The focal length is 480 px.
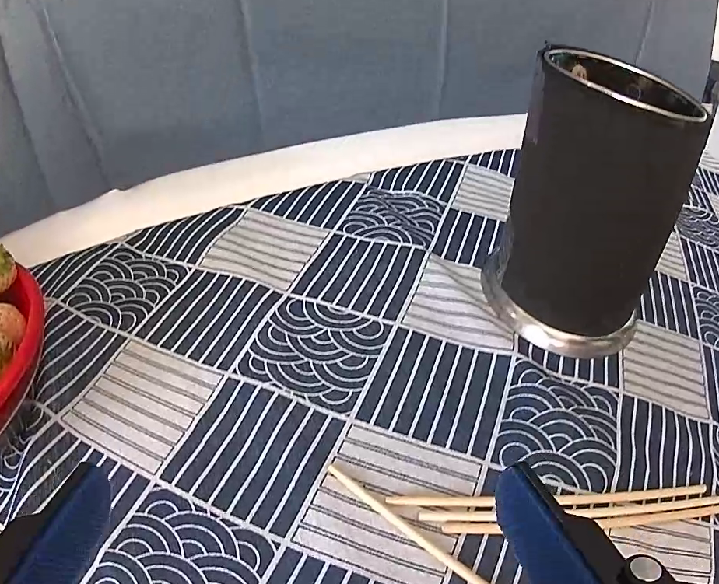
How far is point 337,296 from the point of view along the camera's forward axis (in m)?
0.31

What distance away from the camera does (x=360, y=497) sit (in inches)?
8.27

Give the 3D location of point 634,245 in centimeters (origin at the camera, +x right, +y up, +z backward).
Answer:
(15.2, 2.8, -23.2)

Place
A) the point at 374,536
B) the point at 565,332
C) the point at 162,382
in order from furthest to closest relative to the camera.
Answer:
the point at 565,332, the point at 162,382, the point at 374,536

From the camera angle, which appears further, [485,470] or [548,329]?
[548,329]

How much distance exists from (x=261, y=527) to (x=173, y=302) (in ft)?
0.55

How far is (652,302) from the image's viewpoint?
323 millimetres

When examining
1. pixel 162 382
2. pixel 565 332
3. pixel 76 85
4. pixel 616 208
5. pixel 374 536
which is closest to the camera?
pixel 374 536

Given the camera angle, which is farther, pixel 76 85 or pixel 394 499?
pixel 76 85

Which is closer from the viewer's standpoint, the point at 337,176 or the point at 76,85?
the point at 76,85

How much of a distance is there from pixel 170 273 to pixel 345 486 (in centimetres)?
20.2

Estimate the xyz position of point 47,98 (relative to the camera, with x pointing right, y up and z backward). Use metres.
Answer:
(-0.253, 0.170, -0.316)

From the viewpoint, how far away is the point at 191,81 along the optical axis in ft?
1.21

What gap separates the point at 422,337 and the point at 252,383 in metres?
0.10

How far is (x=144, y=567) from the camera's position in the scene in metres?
0.18

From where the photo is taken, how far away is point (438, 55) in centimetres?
44.7

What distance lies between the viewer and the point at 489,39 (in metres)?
0.46

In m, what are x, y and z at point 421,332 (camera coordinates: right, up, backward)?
(0.038, -0.024, -0.291)

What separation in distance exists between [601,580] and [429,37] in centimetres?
47.5

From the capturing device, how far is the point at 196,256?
1.105 feet

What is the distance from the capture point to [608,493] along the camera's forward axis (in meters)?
0.21

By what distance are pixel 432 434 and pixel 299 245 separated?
0.18m

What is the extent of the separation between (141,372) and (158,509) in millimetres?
91
